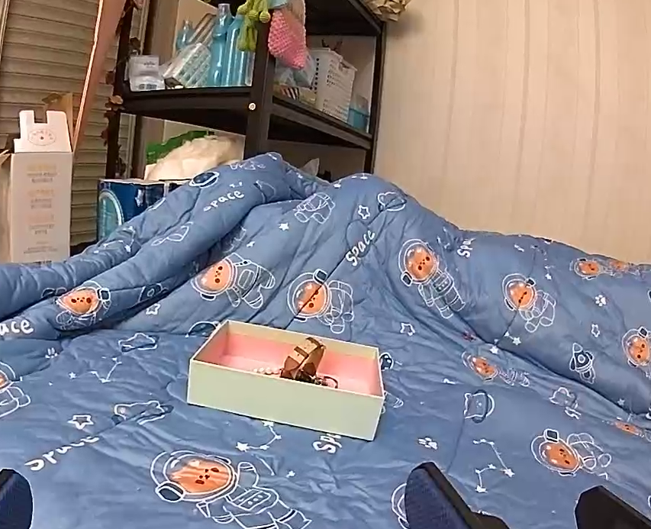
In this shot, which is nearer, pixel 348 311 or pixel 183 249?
pixel 183 249

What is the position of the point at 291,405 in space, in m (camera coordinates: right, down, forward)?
(-0.032, 0.139, 0.449)

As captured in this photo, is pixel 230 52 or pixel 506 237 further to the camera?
pixel 230 52

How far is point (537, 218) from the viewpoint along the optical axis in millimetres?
1505

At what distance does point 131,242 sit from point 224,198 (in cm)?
16.7

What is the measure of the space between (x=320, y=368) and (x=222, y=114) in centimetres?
77.0

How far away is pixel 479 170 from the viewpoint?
1.576 m

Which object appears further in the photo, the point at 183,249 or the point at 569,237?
the point at 569,237

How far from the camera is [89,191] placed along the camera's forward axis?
161.6 centimetres

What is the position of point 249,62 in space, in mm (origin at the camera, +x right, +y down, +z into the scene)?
(-157, -484, 1031)

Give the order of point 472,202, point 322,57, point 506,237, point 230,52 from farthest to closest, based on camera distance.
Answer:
point 472,202 > point 322,57 > point 230,52 > point 506,237

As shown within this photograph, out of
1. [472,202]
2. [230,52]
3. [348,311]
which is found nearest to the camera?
[348,311]

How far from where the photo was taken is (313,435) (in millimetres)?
441

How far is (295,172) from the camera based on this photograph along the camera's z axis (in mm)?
1133

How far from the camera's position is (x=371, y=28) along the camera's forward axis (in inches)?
62.02

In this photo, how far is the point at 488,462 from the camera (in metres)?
0.449

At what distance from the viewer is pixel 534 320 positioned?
727 mm

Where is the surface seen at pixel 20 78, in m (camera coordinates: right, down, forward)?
(-1.096, -0.771, 1.415)

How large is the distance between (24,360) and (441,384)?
20.97 inches

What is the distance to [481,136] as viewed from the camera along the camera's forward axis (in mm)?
1558

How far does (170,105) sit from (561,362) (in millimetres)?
1030

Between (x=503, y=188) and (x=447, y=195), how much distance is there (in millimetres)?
208

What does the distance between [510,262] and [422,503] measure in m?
0.763
